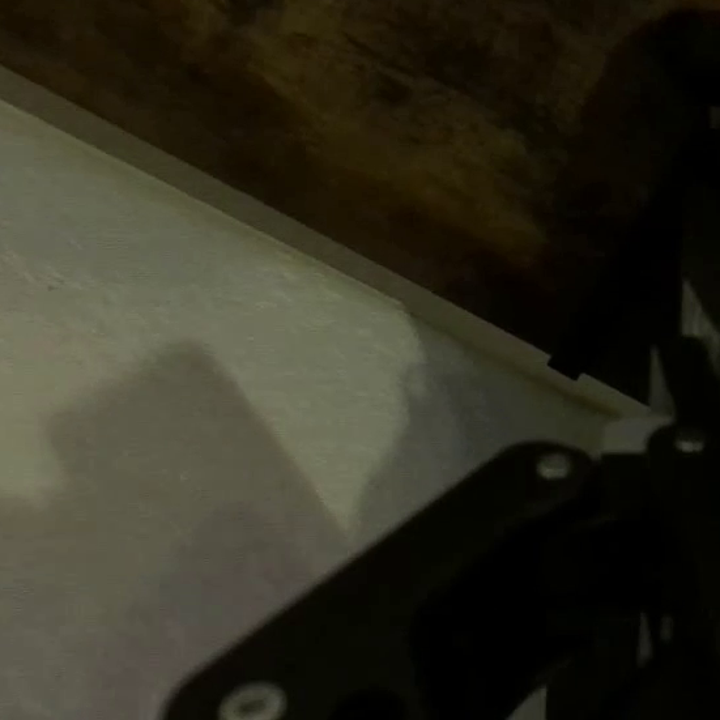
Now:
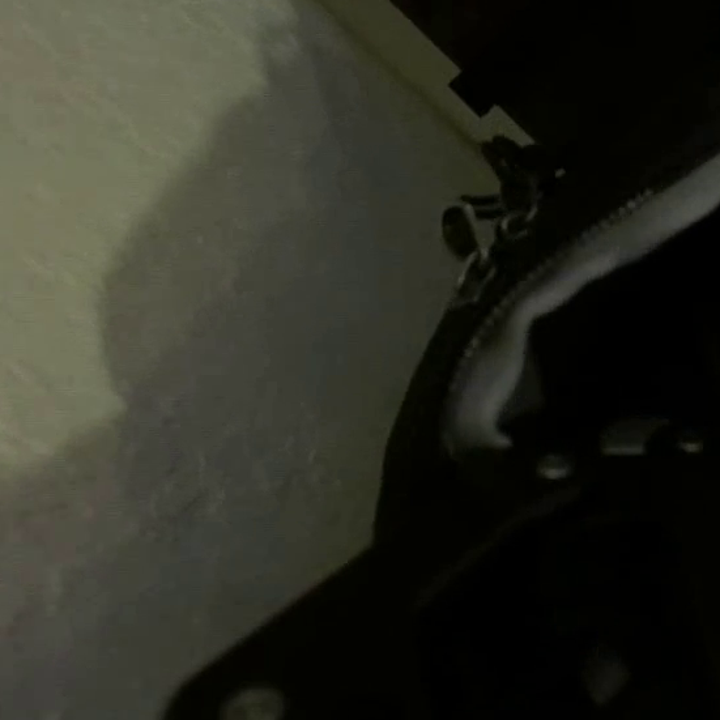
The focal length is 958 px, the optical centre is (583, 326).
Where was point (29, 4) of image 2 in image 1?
[286, 454]
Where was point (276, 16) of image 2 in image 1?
[417, 366]
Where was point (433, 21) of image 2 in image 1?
[523, 328]
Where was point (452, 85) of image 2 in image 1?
[551, 366]
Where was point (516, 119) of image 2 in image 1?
[597, 378]
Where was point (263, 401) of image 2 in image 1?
hidden
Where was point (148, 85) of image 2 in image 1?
[356, 477]
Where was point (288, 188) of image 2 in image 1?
hidden
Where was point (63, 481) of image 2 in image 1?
out of view
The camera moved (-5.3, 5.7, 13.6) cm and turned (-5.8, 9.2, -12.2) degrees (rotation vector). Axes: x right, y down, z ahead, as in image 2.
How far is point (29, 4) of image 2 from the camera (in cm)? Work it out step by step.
Same point in image 1: (286, 454)
Lens distortion: small
Without the rotation = (286, 454) rotated by (5.8, -9.2, 12.2) degrees = (98, 276)
Shift in y = 276 - 4 = 272 px
Pixels from centre = 276 - 326 = -50 px
Depth = (focal length · move down - pixels from centre · move ahead) / shift = (958 · 5.7 - (-50) · 13.6) / 272 = (5460.6 - (-680)) / 272 = 6140.6 / 272 = 22.6 cm
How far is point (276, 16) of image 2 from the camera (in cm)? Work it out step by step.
Same point in image 1: (417, 366)
Lens distortion: small
Without the rotation = (417, 366) rotated by (5.8, -9.2, 12.2) degrees = (258, 215)
Shift in y = 215 - 16 = 199 px
Pixels from centre = 215 - 326 = -111 px
Depth = (focal length · move down - pixels from centre · move ahead) / shift = (958 · 5.7 - (-111) · 13.6) / 199 = (5460.6 - (-1509.6)) / 199 = 6970.2 / 199 = 35.0 cm
